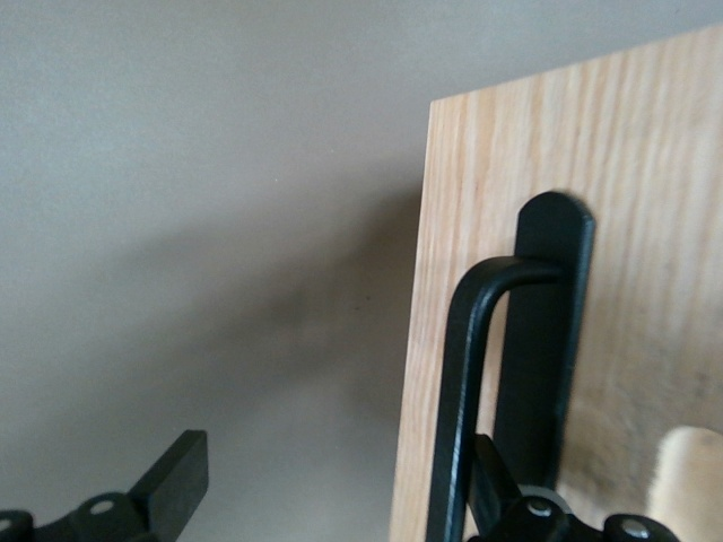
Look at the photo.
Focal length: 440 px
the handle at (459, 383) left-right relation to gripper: right
